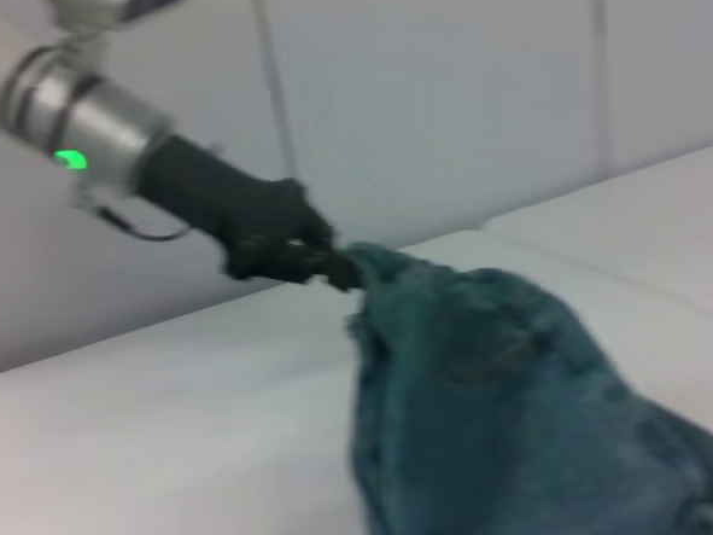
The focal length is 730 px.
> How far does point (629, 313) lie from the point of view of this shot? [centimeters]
55.3 centimeters
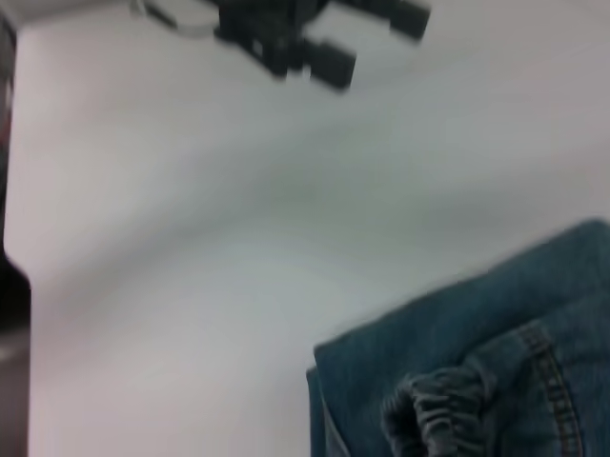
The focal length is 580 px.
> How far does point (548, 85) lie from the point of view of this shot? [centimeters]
51.1 centimeters
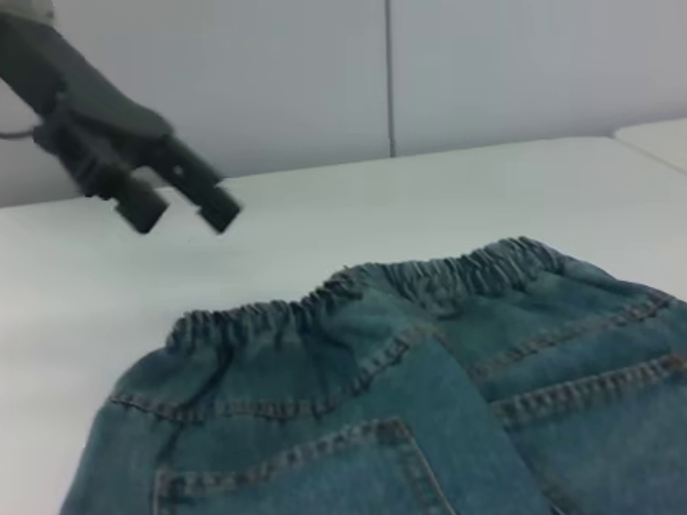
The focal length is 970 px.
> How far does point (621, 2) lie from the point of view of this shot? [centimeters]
82.3 centimeters
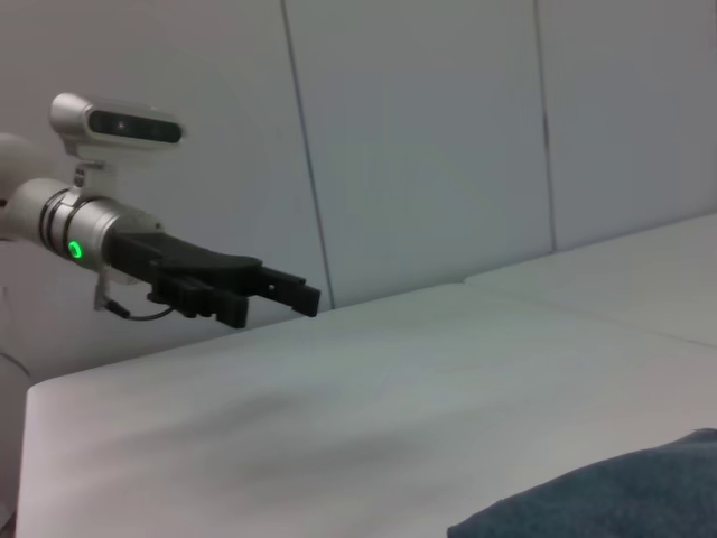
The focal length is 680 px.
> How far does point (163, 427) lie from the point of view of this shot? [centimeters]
60.4 centimeters
